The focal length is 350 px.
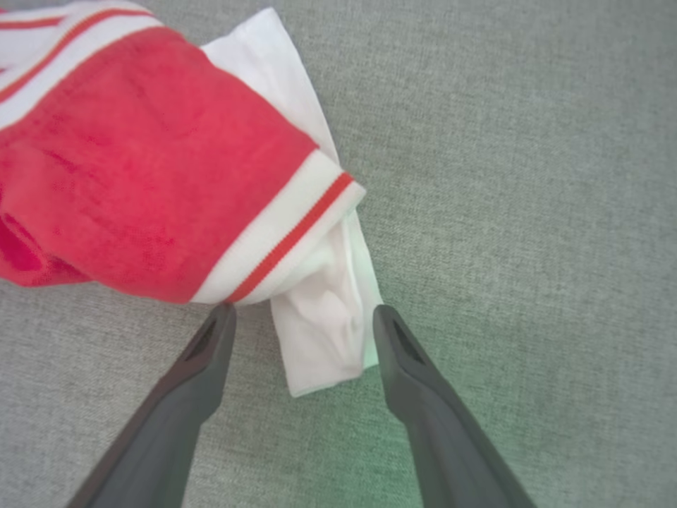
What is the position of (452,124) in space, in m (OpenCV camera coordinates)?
(0.045, -0.051, 0.144)

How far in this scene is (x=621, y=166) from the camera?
14.9cm

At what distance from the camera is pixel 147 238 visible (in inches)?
3.37

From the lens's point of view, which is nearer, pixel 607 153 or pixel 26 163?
pixel 26 163

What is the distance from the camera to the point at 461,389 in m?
0.123

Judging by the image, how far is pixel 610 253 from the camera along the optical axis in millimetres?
139

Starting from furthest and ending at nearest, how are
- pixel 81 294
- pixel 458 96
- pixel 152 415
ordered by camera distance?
pixel 458 96 → pixel 81 294 → pixel 152 415

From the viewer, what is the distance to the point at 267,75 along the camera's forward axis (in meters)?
0.115

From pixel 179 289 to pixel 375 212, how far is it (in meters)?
0.074

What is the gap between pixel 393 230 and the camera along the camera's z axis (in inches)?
5.15

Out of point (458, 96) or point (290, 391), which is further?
point (458, 96)

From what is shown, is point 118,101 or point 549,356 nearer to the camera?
point 118,101

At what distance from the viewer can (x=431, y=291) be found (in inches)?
5.04

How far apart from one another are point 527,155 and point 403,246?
0.210 ft

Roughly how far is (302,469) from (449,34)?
180 millimetres

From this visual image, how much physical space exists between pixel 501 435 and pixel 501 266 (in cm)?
5.7

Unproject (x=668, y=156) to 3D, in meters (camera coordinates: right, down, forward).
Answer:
(0.135, -0.040, 0.153)

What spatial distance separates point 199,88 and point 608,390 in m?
0.165

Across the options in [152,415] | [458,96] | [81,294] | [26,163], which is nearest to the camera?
[152,415]

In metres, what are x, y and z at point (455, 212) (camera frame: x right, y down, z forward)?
(0.043, -0.016, 0.135)

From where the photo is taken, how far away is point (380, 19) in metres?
0.152

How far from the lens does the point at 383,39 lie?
5.88 inches

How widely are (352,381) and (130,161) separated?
95 mm
